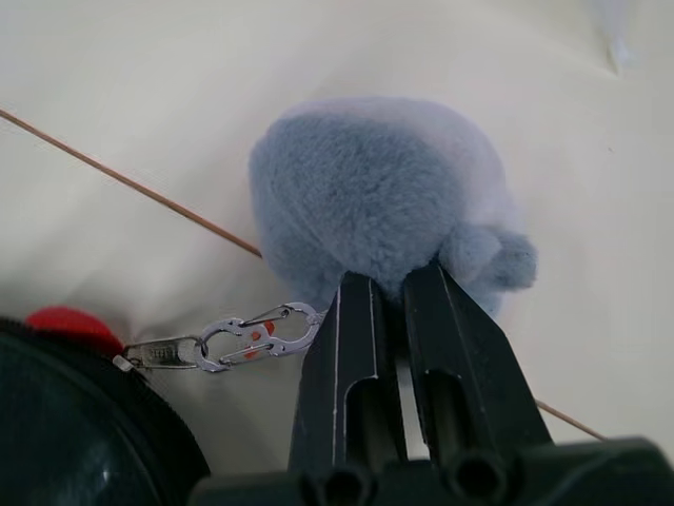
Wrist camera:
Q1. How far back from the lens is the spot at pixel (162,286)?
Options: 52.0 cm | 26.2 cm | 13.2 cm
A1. 13.2 cm

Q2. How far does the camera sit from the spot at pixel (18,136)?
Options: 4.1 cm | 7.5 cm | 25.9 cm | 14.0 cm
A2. 14.0 cm

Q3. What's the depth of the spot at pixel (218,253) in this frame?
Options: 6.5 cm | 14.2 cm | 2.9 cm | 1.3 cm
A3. 14.2 cm

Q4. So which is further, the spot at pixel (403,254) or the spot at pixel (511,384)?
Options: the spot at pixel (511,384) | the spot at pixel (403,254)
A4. the spot at pixel (403,254)

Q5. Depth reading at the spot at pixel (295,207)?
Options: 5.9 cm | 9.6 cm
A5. 9.6 cm

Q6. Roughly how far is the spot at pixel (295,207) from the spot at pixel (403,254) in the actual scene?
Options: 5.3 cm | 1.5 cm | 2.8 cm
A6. 2.8 cm

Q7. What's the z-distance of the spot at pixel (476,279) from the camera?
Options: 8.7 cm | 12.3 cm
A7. 8.7 cm

